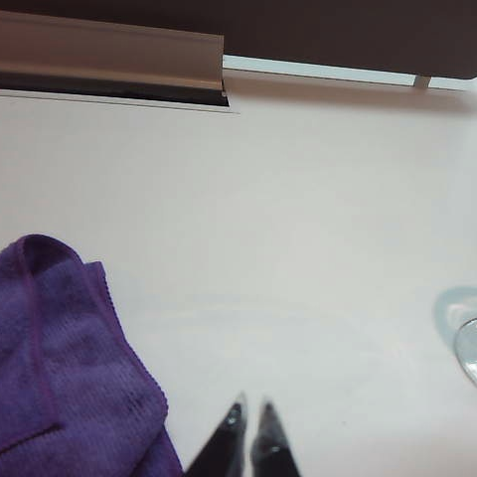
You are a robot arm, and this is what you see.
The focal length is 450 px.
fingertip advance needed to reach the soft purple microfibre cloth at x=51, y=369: 9.7 centimeters
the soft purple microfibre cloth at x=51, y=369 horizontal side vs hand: left
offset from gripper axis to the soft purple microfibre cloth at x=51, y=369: left by 11.1 centimeters, down by 8.3 centimeters
